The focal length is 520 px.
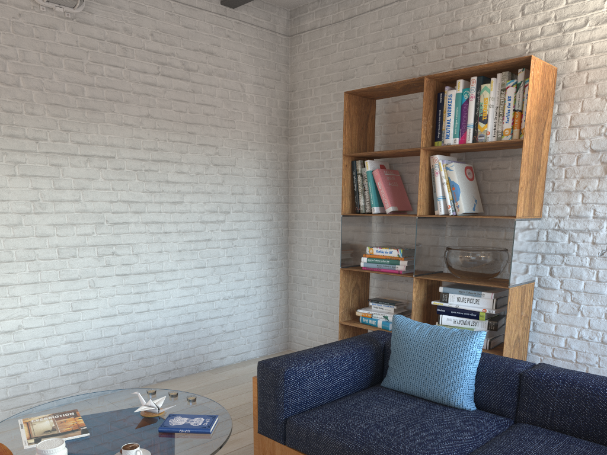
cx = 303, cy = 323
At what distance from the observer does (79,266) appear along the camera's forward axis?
11.6 feet

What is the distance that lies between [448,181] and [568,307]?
1.08 metres

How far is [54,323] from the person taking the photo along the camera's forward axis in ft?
11.4

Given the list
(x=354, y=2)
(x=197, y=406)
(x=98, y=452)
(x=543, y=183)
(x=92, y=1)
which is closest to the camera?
(x=98, y=452)

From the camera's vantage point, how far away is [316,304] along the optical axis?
4.76 metres

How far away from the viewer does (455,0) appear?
3.41 m

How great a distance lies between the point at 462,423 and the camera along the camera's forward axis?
2381 millimetres

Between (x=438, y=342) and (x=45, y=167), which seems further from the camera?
(x=45, y=167)

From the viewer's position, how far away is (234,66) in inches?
164

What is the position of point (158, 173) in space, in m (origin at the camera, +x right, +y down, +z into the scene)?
(-1.08, -1.12, 3.84)

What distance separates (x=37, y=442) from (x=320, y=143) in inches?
130

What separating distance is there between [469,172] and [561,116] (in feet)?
1.95

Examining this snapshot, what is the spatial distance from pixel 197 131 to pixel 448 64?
1.90 metres

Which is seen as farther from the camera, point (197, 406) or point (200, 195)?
point (200, 195)

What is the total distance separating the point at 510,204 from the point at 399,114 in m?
1.11

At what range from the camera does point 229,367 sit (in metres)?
4.56

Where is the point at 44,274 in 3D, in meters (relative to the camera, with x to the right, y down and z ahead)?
(-1.70, -0.33, 3.40)

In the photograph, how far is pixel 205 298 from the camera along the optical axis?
4.32 metres

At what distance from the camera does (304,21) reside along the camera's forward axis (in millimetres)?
4353

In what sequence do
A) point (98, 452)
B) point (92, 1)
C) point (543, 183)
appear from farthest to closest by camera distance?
point (92, 1), point (543, 183), point (98, 452)

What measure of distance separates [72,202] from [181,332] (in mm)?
1283

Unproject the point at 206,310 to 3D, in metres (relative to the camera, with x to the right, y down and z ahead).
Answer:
(-0.81, -0.11, 4.34)
